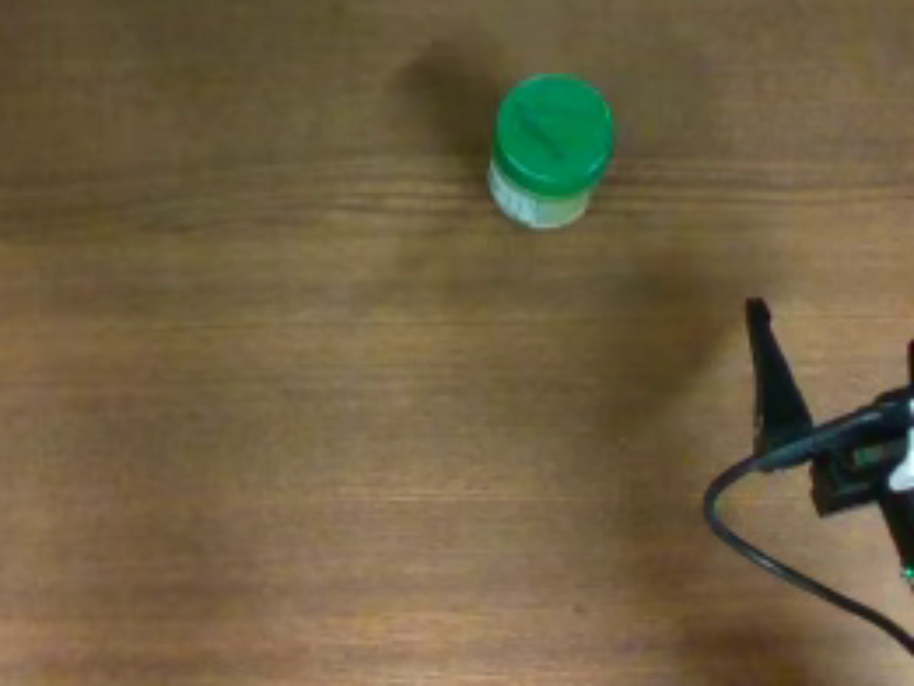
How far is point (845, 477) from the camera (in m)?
0.693
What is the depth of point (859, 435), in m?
0.699
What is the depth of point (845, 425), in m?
0.702
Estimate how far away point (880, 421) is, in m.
0.700
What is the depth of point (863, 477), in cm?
69.9
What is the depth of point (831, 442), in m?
0.699
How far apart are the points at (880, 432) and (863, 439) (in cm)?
0.8
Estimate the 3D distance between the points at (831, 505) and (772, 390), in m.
0.065
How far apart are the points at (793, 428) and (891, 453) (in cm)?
4.2
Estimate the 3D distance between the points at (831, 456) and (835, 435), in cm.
0.9
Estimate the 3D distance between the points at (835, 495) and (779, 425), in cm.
4.5
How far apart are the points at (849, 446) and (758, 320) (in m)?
0.078
